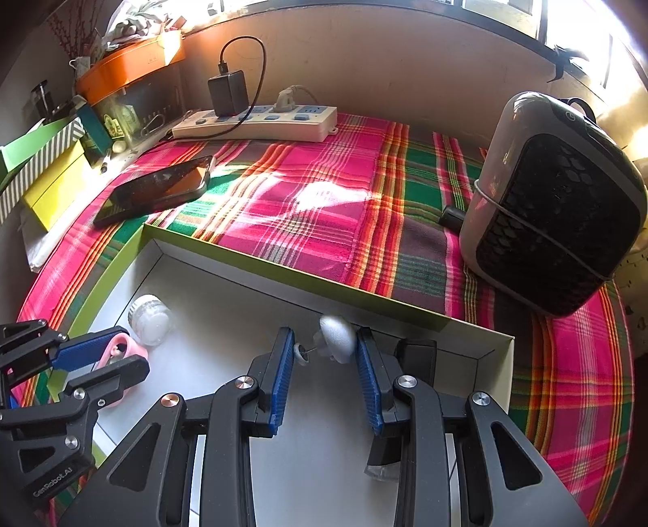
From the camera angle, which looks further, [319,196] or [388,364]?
[319,196]

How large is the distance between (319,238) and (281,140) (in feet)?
0.57

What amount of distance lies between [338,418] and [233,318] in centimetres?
8.2

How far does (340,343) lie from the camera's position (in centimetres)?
10.5

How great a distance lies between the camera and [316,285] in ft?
0.39

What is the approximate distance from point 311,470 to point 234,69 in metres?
0.57

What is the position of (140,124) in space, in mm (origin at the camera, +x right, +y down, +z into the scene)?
(-365, -296, 335)

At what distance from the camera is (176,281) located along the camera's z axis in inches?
6.15

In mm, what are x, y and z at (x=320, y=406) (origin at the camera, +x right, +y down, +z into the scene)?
(-1, 67, 112)

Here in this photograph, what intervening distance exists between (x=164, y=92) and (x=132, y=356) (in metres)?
0.53

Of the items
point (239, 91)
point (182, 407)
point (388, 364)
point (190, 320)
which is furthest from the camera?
point (239, 91)

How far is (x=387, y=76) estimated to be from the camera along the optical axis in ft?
0.94

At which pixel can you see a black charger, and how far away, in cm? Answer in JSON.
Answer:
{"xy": [228, 93], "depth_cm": 25.7}

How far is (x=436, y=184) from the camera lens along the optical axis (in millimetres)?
222

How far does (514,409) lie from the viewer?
0.329ft

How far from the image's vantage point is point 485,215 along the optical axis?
11.9 centimetres

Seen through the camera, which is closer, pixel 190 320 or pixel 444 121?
pixel 190 320

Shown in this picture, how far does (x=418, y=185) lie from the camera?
218 mm
